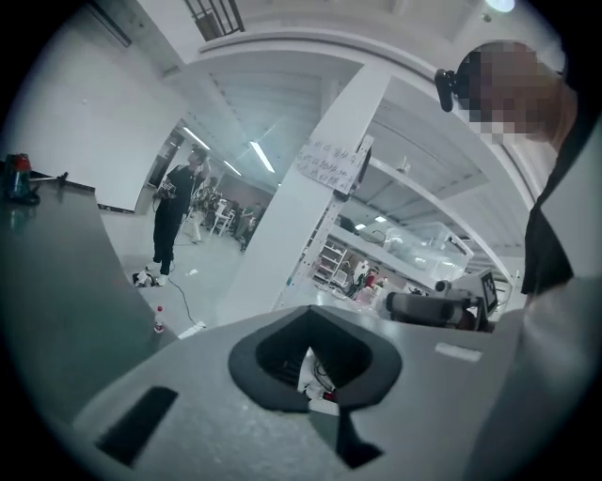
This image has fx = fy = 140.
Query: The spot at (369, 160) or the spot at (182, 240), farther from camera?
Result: the spot at (182, 240)
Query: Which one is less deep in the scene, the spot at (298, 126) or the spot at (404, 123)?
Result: the spot at (404, 123)
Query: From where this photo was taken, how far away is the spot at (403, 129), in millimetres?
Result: about 1146 millimeters
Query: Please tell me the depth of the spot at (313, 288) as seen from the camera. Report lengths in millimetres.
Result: about 1022 millimeters
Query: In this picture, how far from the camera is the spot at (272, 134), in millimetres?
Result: about 2505 millimeters
